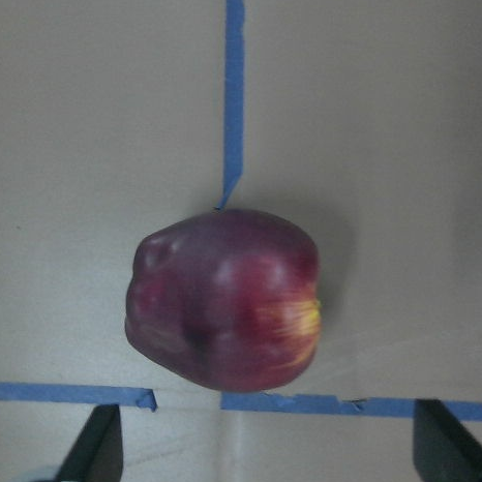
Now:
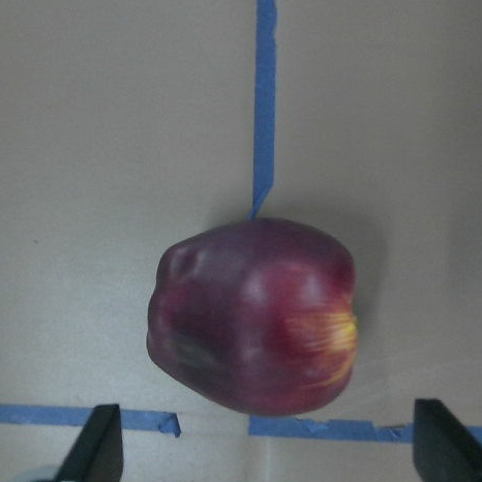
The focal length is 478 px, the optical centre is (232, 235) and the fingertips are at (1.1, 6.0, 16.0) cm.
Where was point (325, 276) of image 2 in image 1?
[291, 267]
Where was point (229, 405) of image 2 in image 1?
[202, 384]
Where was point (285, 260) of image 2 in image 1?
[254, 252]
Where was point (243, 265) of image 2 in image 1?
[215, 257]
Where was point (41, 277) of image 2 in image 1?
[24, 261]
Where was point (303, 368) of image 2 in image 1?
[271, 352]
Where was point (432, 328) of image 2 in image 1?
[394, 309]
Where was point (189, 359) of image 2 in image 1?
[165, 343]
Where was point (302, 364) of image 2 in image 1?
[270, 348]
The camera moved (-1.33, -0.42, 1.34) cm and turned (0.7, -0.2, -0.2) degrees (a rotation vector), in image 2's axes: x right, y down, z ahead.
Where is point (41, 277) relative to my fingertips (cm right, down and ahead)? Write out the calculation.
Same point in image 1: (24, 261)
Lens distortion: small
Corrected for the turn = (24, 261) rotated by (-0.7, 0.2, 0.2) degrees = (26, 266)
Shift in x = 26 - 41 = -15 px
Pixels from centre = 26 - 232 = -206 px
Depth = (focal length · move right - pixels from centre · move ahead) / shift = (478 · (-1.33) - (-206) · 1.34) / (-15) = (-635.74 - (-276.04)) / (-15) = -359.7 / (-15) = 24.0 cm
Right of the camera = (x - centre x) · depth / focal length = (41 - 232) · 24.0 / 478 = -9.6 cm
Down from the camera = (y - centre y) · depth / focal length = (277 - 235) · 24.0 / 478 = 2.1 cm
From the fingertips = (right, down, depth) - fingertips = (-9.6, 2.1, 24.0) - (1.1, 6.0, 16.0) = (-10.7, -3.9, 8.0) cm
Between the fingers? no
